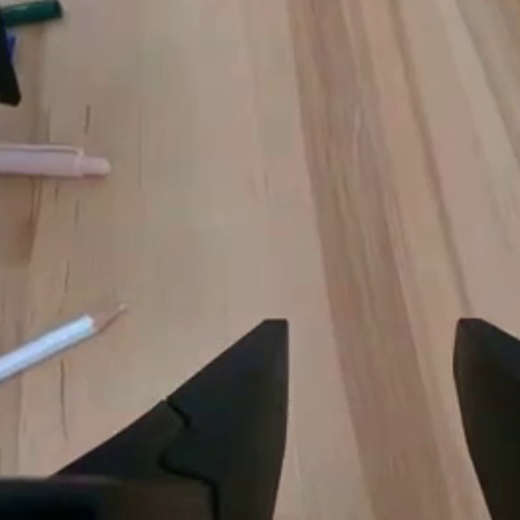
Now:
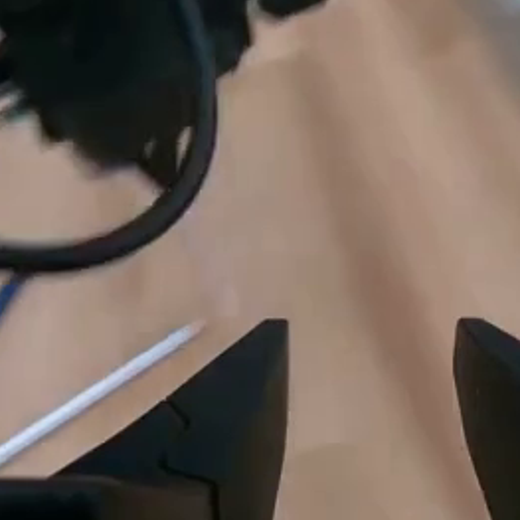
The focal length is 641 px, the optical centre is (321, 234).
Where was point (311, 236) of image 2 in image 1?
[280, 204]
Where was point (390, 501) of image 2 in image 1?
out of view
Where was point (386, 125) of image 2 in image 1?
[410, 56]
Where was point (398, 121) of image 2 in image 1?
[427, 52]
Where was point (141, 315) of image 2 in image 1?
[24, 288]
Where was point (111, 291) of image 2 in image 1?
out of view
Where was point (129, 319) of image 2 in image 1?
[6, 292]
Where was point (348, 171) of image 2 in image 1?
[348, 115]
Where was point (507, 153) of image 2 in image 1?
out of view
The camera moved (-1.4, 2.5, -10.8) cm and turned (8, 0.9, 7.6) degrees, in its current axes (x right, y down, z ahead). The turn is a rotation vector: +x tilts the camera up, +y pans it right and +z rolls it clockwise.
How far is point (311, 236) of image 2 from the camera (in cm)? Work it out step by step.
Match in image 1: (280, 204)
Lens distortion: small
With the camera's turn undone = (280, 204) rotated by (-8, -0.9, -7.6) degrees = (272, 300)
Disparity in y = 300 − 236 = 64 px
Pixels from centre = 300 − 234 = 66 px
Depth = (focal length × move down − pixels from centre × move ahead) ÷ disparity = (641 × 2.5 − 66 × (-10.8)) ÷ 64 = (1602.5 − (-712.8)) ÷ 64 = 2315.3 ÷ 64 = 36.2 cm
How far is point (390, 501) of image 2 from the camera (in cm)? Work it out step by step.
Match in image 1: out of view, so can't triangulate
Depth ≈ 28.1 cm
